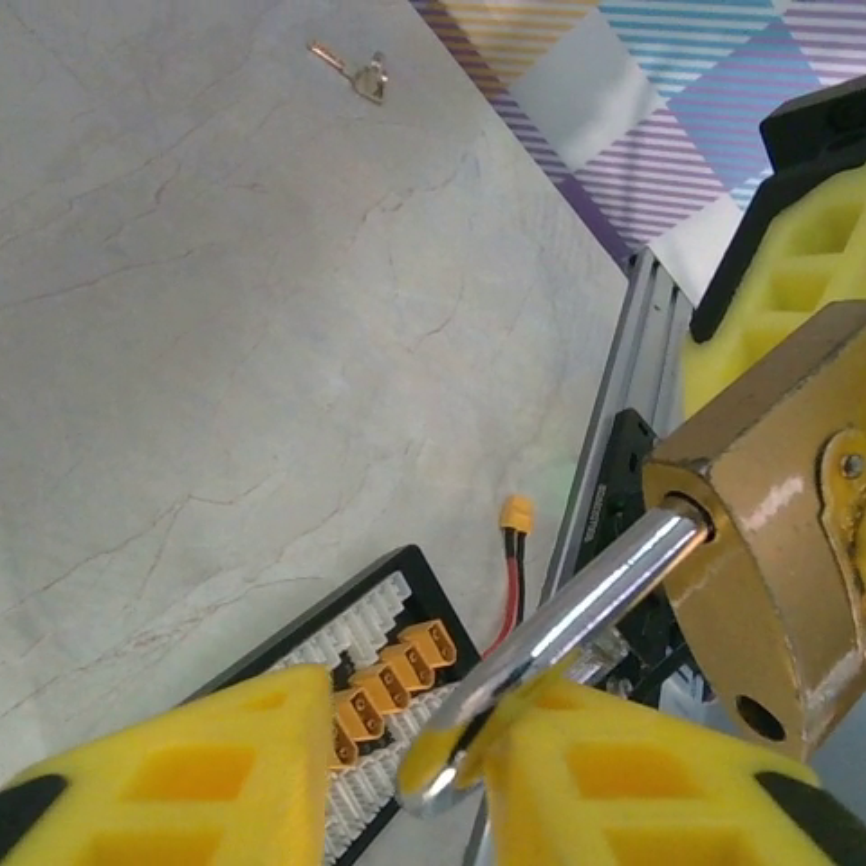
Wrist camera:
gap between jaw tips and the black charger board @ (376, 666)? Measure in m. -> 0.149m
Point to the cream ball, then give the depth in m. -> Not in this picture
